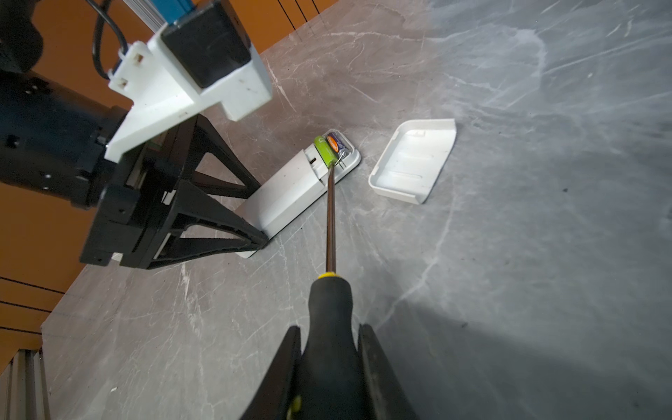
(1) Camera-to-point at (x=367, y=112) range, in mm? Roughly is fine.
Solution: Depth: 219 millimetres.
(2) Estimate the camera's range to the point at (x=272, y=243). Use mm. Roughly is fine.
Solution: Roughly 197 millimetres from the viewpoint.
(3) How far into the scene is the point at (x=182, y=243), counting from the camera, in mm? Roughly is fine.
Solution: Roughly 168 millimetres.
(4) I need to know which is nearer the camera, the point at (x=425, y=133) or the point at (x=512, y=158).
Solution: That's the point at (x=512, y=158).
(5) The point at (x=182, y=243) from the point at (x=425, y=133), distance, in mm? Roughly is fine.
Solution: roughly 185 millimetres
(6) What's the camera depth reading for the point at (x=451, y=130), in mm? Roughly is fine.
Solution: Roughly 148 millimetres.
(7) The point at (x=463, y=123) is how far from the camera, in mm? Roughly is fine.
Solution: The point at (x=463, y=123) sits about 153 millimetres away.
(8) How far off is the point at (x=451, y=130) from the point at (x=463, y=123), in mm? Roughly is fine.
Solution: Around 13 millimetres.
